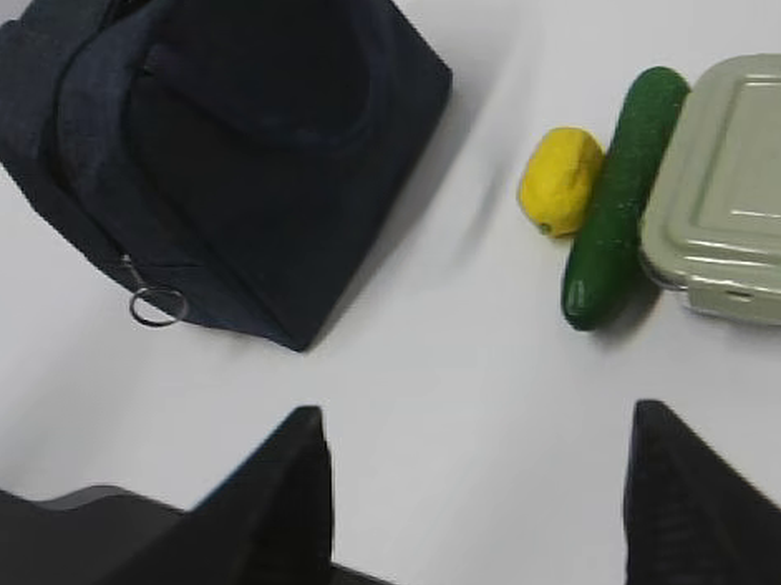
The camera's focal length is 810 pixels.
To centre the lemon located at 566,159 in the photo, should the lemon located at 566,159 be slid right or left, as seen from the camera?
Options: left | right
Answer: left
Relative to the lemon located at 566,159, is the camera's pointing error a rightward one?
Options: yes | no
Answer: no
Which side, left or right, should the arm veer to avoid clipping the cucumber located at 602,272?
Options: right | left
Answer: left
